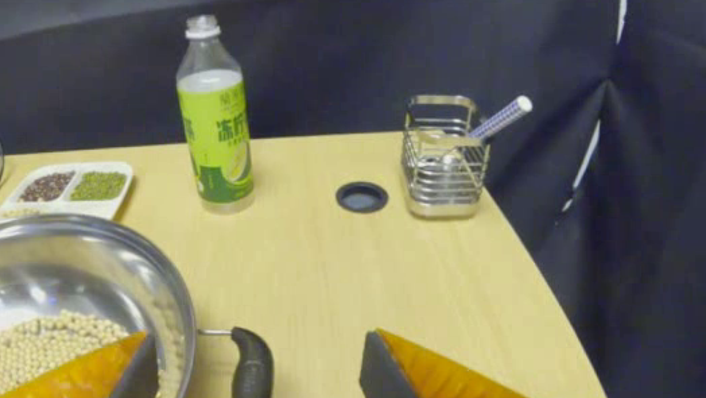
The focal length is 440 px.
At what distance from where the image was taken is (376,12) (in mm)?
597

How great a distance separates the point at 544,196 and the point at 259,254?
2.247 feet

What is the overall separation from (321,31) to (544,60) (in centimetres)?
39.1

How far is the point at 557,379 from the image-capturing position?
0.876 feet

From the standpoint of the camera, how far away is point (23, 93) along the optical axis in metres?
0.553

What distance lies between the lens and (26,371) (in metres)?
0.228

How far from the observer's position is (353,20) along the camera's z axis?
1.969ft

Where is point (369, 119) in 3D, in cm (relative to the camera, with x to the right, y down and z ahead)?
(3.1, -14.7, 70.5)

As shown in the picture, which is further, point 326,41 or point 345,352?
point 326,41

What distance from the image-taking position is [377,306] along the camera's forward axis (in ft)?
1.095

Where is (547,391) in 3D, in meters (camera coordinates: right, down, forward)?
(0.147, 0.154, 0.259)

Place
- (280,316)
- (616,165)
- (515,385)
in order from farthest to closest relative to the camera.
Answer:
(616,165), (280,316), (515,385)

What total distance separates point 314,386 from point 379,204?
0.230 meters

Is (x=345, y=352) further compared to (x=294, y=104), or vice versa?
(x=294, y=104)

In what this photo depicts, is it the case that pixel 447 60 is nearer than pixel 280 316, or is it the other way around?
pixel 280 316

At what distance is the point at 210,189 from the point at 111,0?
0.400 meters

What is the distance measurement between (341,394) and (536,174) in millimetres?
694

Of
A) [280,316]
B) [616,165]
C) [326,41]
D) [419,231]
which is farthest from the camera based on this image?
[616,165]

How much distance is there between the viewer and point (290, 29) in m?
0.596

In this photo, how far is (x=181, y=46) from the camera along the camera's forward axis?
57.8 centimetres

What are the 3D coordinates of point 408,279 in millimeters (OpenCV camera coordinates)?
(49, 77, 358)

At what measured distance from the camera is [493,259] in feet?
1.237

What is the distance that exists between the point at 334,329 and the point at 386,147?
1.009 feet
